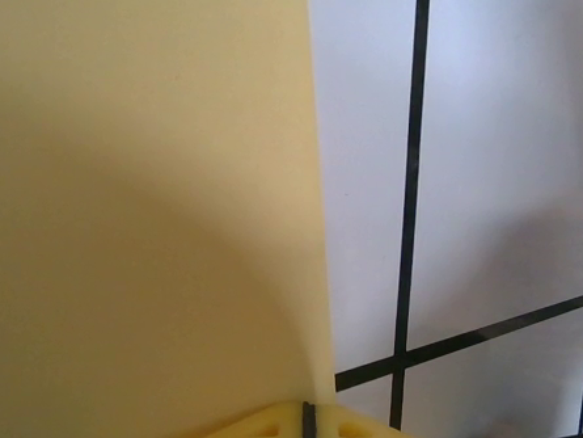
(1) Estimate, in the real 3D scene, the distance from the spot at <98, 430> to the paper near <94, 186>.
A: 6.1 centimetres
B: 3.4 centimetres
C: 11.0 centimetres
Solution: B
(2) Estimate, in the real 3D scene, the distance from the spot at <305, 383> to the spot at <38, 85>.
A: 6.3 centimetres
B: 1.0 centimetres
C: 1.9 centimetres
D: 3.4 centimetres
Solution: A
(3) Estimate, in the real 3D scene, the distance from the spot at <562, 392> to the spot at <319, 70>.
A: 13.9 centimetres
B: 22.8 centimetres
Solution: A
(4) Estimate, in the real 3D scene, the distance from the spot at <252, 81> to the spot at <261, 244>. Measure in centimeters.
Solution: 2.5 centimetres.
